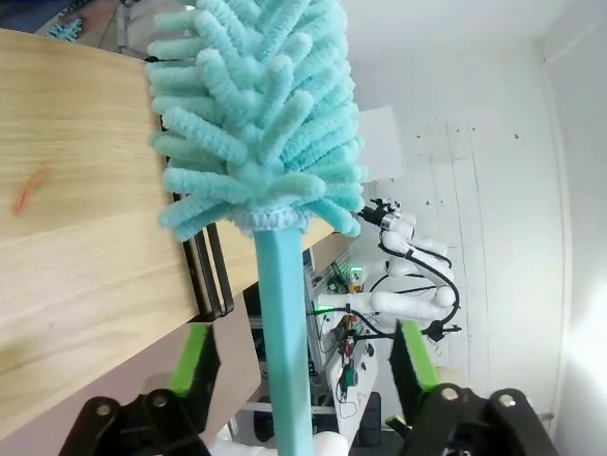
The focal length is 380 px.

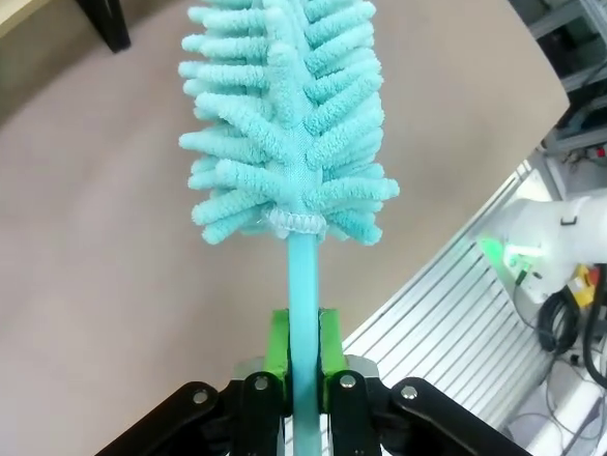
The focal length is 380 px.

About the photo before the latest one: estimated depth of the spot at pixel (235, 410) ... 0.86 m.
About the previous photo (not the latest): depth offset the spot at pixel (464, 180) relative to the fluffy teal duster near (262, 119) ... 2.97 m.
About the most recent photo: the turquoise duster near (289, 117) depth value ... 0.11 m.
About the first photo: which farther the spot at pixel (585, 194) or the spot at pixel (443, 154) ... The spot at pixel (443, 154).
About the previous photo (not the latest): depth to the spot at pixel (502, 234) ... 3.04 m.
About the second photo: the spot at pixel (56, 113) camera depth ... 0.34 m.
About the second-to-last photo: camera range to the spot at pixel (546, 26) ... 2.10 m.
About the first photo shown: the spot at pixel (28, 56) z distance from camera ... 0.15 m.
